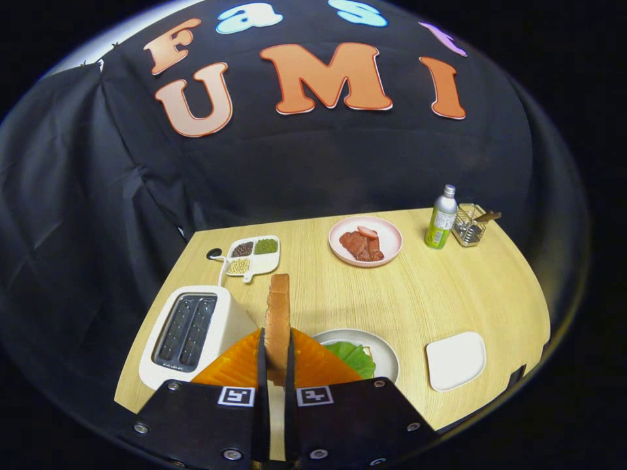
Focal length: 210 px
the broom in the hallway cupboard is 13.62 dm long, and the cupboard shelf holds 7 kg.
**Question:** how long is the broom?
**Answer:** 13.62 dm

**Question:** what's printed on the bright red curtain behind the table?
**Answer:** the curtain is black, not red

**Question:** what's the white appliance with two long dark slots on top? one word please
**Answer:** toaster

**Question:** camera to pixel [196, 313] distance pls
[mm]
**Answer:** 245 millimeters

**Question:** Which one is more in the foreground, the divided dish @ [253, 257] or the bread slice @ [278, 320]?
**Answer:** The bread slice

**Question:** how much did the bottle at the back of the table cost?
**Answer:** i can't tell its price from the photo.

